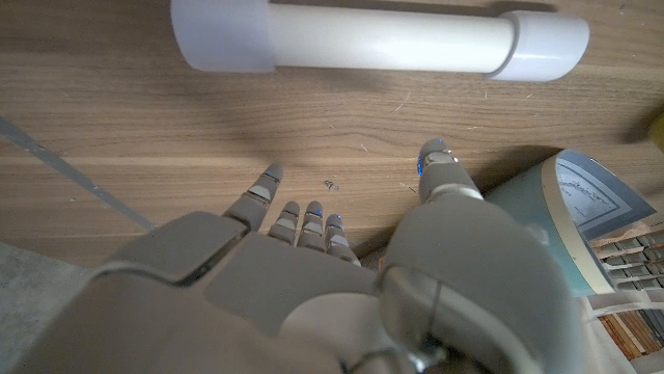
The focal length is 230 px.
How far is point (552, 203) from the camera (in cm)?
22.3
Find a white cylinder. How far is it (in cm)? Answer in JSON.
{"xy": [322, 36], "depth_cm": 12.0}
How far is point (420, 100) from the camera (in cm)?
19.0
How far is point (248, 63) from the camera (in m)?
0.12
